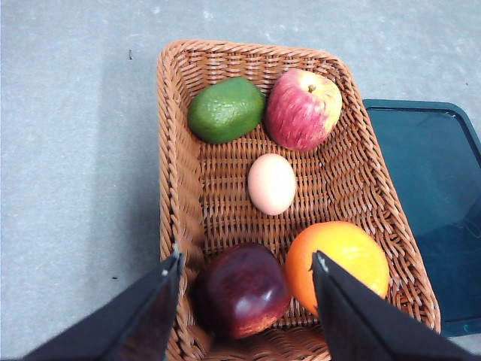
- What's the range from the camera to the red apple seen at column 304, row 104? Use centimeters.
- 30.4 cm.
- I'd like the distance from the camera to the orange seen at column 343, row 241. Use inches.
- 10.1 in.
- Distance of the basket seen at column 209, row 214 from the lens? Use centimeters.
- 30.8 cm.
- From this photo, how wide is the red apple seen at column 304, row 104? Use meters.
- 0.066 m.
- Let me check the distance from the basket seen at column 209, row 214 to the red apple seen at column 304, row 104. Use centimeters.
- 13.0 cm.
